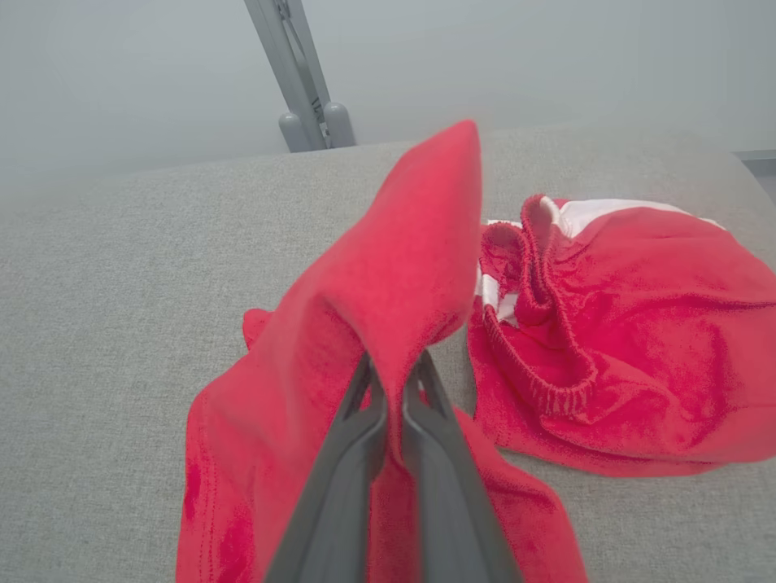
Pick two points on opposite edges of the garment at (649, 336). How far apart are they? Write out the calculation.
Actual size ≈ 15.0 cm
Edges: (643, 475), (655, 203)
Apparent size = √((655 - 643)² + (475 - 203)²) = 272 px
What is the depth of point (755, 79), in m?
0.557
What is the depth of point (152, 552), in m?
0.211
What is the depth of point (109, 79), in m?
0.600
